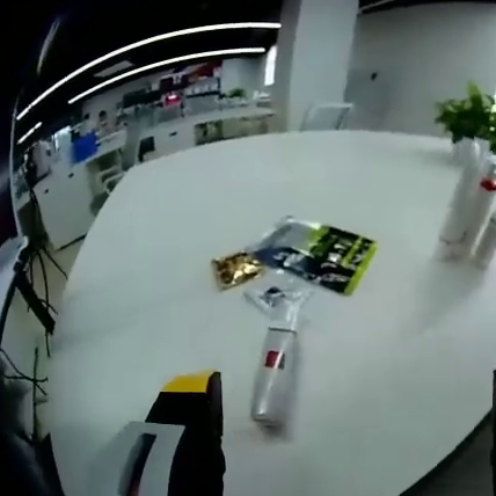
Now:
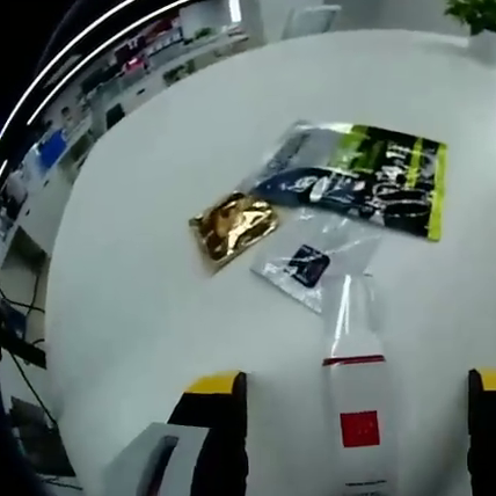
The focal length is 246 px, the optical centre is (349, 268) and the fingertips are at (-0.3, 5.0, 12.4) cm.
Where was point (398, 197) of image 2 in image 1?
[334, 271]
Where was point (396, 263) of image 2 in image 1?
[320, 307]
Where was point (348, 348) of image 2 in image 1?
[279, 326]
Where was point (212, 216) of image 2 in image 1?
[226, 261]
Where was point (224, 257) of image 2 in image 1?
[229, 284]
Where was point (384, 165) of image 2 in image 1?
[331, 252]
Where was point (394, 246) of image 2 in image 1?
[322, 296]
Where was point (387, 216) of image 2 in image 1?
[324, 280]
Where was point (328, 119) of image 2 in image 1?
[307, 218]
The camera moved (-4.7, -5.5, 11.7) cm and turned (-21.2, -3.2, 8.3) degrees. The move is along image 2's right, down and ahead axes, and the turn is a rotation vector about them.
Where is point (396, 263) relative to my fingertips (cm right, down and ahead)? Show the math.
Match in image 1: (320, 307)
Lens distortion: small
Corrected for the turn = (320, 307) rotated by (21.2, 3.2, -8.3) degrees = (333, 218)
Parallax in x = 333 − 396 = -63 px
Pixels from centre = 333 − 349 = -16 px
Depth = (focal length × move right − pixels from centre × move ahead) / parallax = (246 × (-4.7) − (-16) × 11.7) / (-63) = (-1156.2 − (-187.2)) / (-63) = -969 / (-63) = 15.4 cm
Right of the camera = (x − centre x) × depth / focal length = (396 − 349) × 15.4 / 246 = 2.9 cm
Down from the camera = (y − centre y) × depth / focal length = (263 − 268) × 15.4 / 246 = -0.3 cm
From the fingertips = (right, down, depth) − fingertips = (2.9, -0.3, 15.4) − (-0.3, 5.0, 12.4) = (3.2, -5.3, 3.0) cm
Between the fingers? no
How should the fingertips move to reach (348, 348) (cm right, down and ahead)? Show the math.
Match in image 1: (279, 326)
Lens distortion: small
Corrected for the turn = (279, 326) rotated by (21.2, 3.2, -8.3) degrees = (297, 242)
Parallax in y = 242 − 348 = -106 px
Pixels from centre = 242 − 268 = -26 px
Depth = (focal length × move down − pixels from centre × move ahead) / parallax = (246 × (-5.5) − (-26) × 11.7) / (-106) = (-1353 − (-304.2)) / (-106) = -1048.8 / (-106) = 9.9 cm
Right of the camera = (x − centre x) × depth / focal length = (348 − 349) × 9.9 / 246 = 0.0 cm
Down from the camera = (y − centre y) × depth / focal length = (348 − 268) × 9.9 / 246 = 3.2 cm
From the fingertips = (right, down, depth) − fingertips = (0.0, 3.2, 9.9) − (-0.3, 5.0, 12.4) = (0.3, -1.8, -2.5) cm
Between the fingers? maybe
